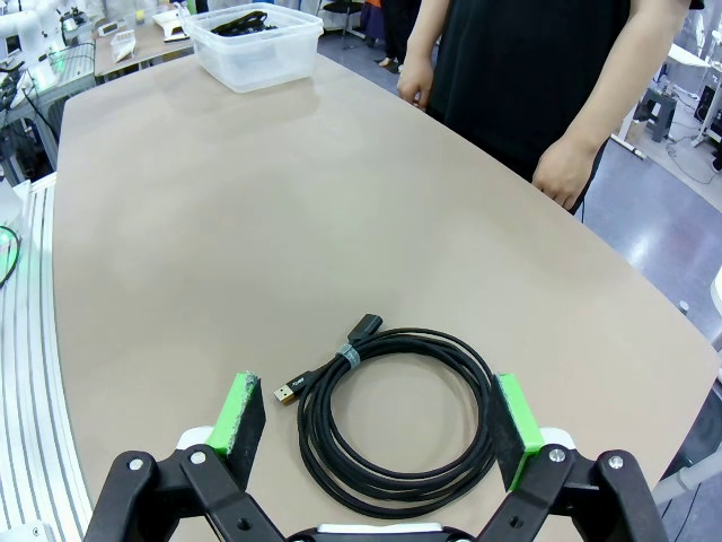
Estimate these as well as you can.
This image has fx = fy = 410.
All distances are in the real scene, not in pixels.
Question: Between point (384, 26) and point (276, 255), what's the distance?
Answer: approx 3598 millimeters

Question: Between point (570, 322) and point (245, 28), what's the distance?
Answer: approx 803 millimeters

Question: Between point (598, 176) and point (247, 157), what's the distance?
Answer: approx 2452 millimeters

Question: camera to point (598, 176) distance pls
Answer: Estimated at 2253 millimeters.

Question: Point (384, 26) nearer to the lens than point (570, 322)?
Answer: No.

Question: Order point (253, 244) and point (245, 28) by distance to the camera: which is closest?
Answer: Looks like point (253, 244).

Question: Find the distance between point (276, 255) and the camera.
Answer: 412 millimeters, roughly.

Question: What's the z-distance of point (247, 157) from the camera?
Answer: Roughly 534 millimeters.

